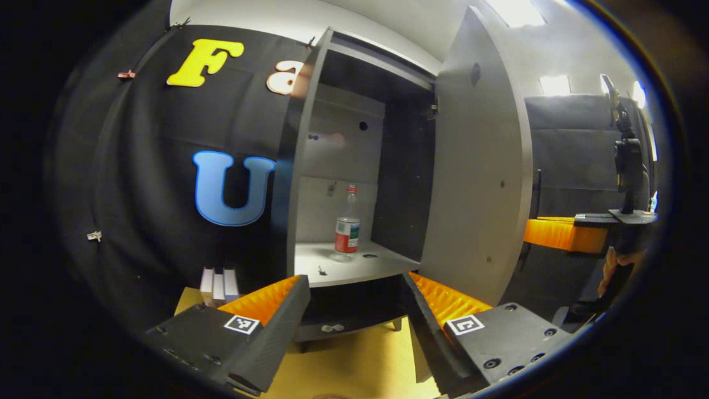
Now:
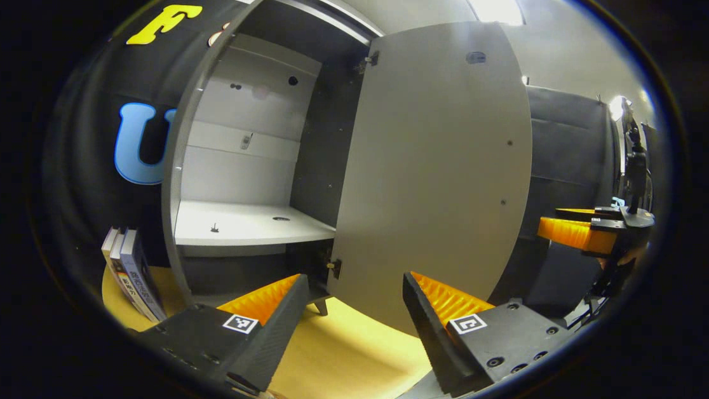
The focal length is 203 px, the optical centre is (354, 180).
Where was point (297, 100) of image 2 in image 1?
[370, 145]
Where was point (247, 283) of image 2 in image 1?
[337, 310]
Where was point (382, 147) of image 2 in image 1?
[459, 195]
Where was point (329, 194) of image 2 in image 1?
[412, 233]
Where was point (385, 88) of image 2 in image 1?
[456, 139]
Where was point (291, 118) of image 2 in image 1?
[367, 162]
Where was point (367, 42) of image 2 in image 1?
[429, 86]
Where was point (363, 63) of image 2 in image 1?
[431, 111]
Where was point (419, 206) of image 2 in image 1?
[491, 244]
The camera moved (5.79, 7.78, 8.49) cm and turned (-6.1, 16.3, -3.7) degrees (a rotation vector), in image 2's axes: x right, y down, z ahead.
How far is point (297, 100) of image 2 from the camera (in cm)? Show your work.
Match in image 1: (370, 145)
Lens distortion: too large to triangulate
Depth by eye ≈ 62.5 cm
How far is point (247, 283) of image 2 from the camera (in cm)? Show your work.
Match in image 1: (337, 310)
Lens distortion: too large to triangulate
Depth by eye ≈ 41.1 cm
